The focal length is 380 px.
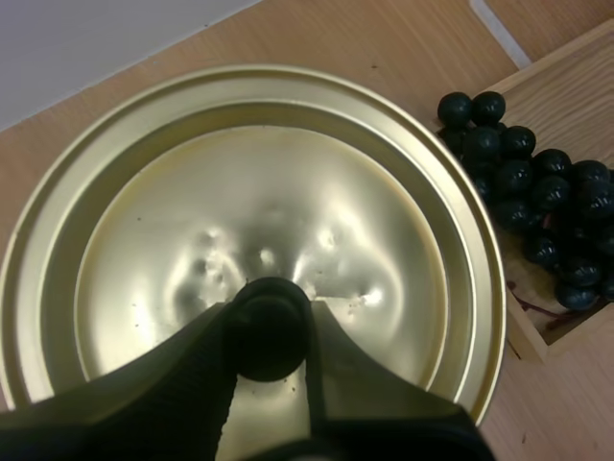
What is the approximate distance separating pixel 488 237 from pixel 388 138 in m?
0.060

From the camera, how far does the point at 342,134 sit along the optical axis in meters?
0.163

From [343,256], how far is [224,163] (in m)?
0.065

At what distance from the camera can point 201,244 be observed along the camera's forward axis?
0.158 metres

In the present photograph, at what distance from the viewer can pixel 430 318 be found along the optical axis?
0.162 metres

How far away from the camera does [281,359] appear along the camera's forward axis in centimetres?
11.5

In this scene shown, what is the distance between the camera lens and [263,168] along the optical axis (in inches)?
6.34

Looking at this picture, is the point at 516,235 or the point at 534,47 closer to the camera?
the point at 516,235

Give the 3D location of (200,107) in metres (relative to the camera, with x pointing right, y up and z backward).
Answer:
(-0.047, 0.051, -0.154)

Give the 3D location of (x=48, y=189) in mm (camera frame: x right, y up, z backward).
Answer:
(-104, 16, -145)

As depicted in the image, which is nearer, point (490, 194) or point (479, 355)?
point (479, 355)

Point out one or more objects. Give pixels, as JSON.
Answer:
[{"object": "black knob", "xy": [270, 327]}]

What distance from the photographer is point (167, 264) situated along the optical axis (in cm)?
15.6

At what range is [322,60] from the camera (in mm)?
268

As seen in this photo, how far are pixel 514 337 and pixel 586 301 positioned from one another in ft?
0.148

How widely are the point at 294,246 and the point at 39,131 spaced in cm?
21.1

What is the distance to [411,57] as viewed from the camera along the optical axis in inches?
10.74

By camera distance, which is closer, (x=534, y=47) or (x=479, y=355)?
(x=479, y=355)
